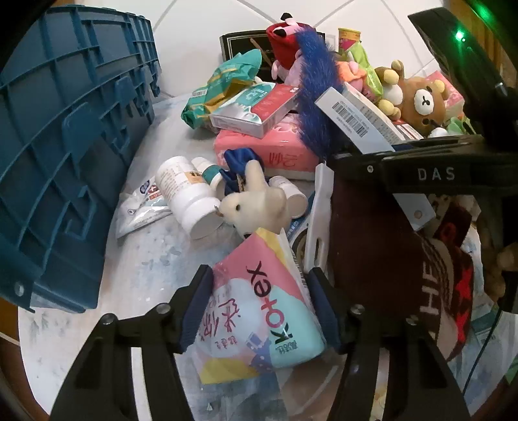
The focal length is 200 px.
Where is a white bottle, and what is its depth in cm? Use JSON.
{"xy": [193, 203], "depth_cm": 16.5}
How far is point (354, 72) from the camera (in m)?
0.210
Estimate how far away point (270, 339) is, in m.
0.077
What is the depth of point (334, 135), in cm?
17.4
